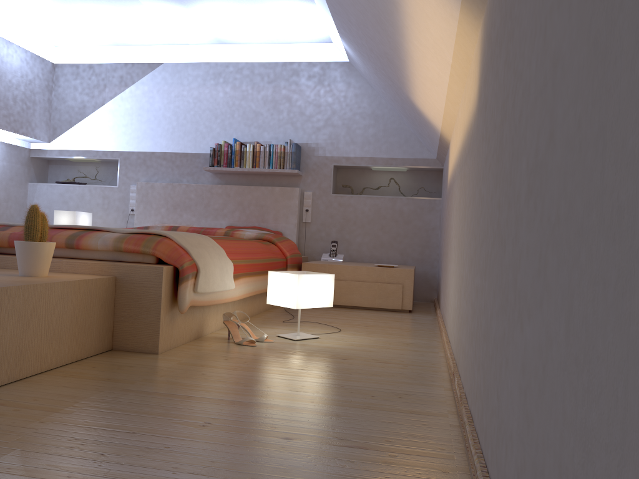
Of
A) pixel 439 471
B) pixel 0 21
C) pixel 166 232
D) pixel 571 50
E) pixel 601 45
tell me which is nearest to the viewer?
pixel 601 45

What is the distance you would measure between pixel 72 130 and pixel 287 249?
302 centimetres

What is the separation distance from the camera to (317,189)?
17.2 ft

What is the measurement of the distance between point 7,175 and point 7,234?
3.51 meters

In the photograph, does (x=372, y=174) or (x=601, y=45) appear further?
(x=372, y=174)

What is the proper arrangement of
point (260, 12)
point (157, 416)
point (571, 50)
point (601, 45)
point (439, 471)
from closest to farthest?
point (601, 45) → point (571, 50) → point (439, 471) → point (157, 416) → point (260, 12)

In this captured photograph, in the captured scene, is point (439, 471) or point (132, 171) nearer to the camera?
point (439, 471)

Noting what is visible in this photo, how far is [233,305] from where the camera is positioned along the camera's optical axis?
3.14 m

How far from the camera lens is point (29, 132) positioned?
5.45m

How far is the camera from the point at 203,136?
545 cm

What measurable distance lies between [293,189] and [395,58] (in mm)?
2045

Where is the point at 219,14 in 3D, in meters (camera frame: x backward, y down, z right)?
(-4.69, -1.91, -0.85)

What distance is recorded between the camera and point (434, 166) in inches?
198

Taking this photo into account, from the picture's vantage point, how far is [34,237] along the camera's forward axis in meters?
2.08

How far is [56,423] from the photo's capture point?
140cm

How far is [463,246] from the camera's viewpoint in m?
2.11

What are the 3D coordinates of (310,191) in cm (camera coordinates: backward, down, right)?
(-525, -45, -9)

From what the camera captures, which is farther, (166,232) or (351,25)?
(351,25)

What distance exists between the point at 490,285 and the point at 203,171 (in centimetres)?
455

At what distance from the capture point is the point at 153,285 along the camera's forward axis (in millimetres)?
2264

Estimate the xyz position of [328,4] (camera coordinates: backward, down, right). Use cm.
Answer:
(-394, -167, 6)

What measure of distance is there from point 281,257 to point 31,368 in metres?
2.33

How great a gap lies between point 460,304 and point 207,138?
391cm
